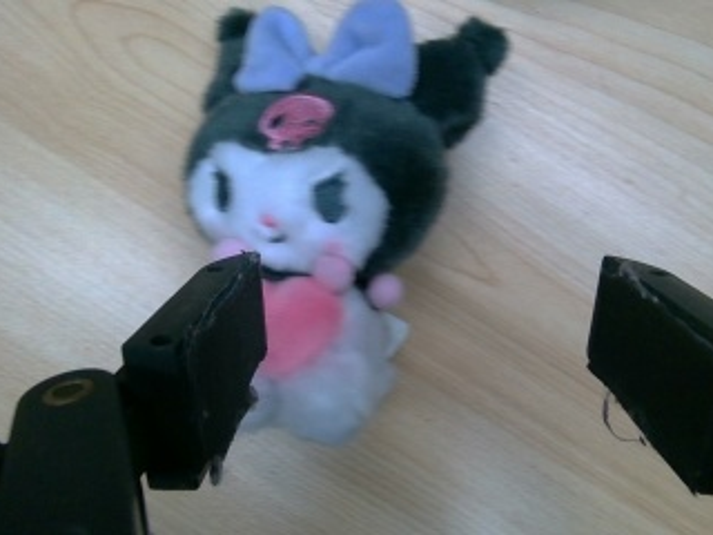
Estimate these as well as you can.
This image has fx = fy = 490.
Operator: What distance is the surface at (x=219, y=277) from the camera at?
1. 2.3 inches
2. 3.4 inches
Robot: 2
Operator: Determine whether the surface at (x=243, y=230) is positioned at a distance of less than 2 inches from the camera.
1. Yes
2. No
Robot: 2
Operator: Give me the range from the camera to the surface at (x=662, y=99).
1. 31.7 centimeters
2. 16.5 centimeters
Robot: 2
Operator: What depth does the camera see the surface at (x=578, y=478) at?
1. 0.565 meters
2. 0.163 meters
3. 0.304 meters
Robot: 2
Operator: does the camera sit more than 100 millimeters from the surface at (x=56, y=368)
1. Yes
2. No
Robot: 1
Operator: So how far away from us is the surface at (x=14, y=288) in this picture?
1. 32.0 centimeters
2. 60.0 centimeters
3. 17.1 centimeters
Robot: 3
